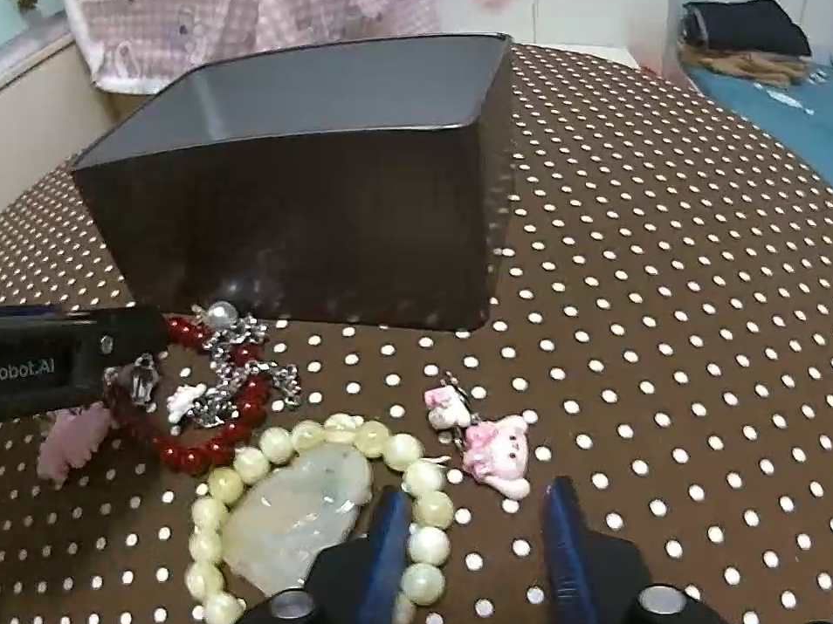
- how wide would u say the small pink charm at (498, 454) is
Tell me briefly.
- Edge to edge, the small pink charm at (498, 454) spans 0.6 inches.
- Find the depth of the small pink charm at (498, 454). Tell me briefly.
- In camera coordinates, the small pink charm at (498, 454) has a depth of 5.3 inches.
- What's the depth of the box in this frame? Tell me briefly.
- The z-distance from the camera to the box is 5.3 inches.
